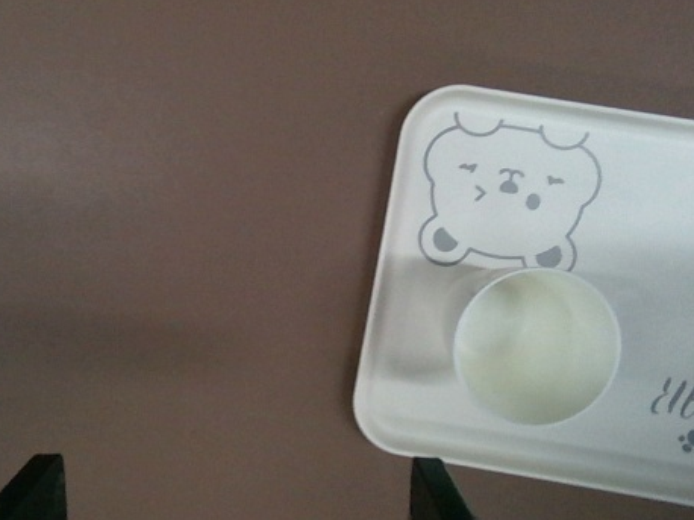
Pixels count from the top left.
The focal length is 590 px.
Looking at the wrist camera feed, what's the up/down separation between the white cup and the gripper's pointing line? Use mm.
Estimate: 4 mm up.
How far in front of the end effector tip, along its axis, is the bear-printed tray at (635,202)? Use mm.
Roughly 186 mm ahead of the tips.
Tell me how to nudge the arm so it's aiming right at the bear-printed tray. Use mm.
Adjust 222 mm right and 83 mm up.
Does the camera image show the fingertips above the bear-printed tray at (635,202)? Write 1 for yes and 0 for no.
0.
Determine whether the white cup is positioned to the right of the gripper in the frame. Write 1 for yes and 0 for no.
1
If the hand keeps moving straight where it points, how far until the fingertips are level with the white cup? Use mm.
It's 190 mm.
